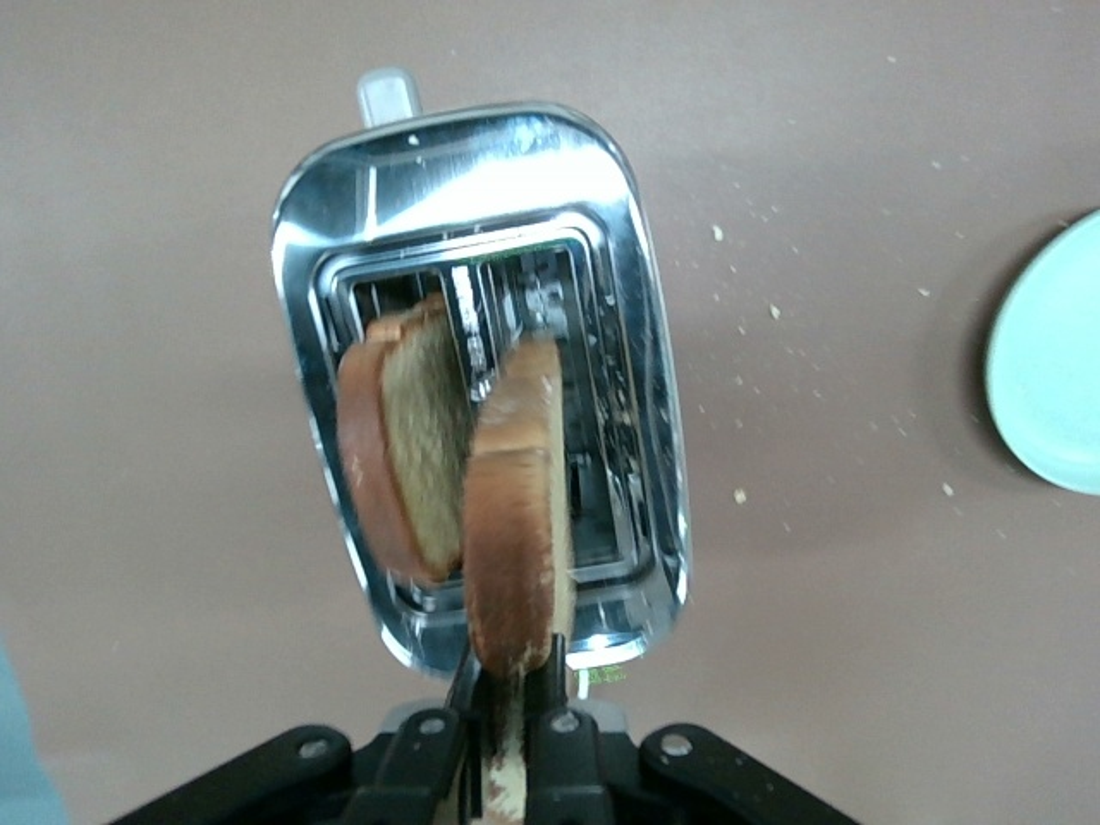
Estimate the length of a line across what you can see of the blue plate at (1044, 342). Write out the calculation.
Actual size ~ 15.3 cm
Edge pixels: (1043, 251), (1043, 476)
Size in the image = 476 - 251 = 225 px
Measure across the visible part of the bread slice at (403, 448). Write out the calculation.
Actual size ~ 10.3 cm
Edge pixels: (403, 313), (403, 576)
Size in the image = 576 - 313 = 263 px
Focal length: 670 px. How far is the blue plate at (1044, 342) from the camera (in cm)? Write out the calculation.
Depth = focal length * actual size / size in the image = 670 * 15.3 / 225 = 45.6 cm
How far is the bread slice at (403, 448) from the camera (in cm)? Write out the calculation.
Depth = focal length * actual size / size in the image = 670 * 10.3 / 263 = 26.2 cm
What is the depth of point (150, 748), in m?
0.54
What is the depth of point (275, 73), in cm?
40.1
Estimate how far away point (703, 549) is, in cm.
48.9
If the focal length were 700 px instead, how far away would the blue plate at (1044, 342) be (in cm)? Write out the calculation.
Depth = focal length * actual size / size in the image = 700 * 15.3 / 225 = 47.6 cm
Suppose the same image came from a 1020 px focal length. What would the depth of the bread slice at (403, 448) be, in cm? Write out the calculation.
Depth = focal length * actual size / size in the image = 1020 * 10.3 / 263 = 39.9 cm
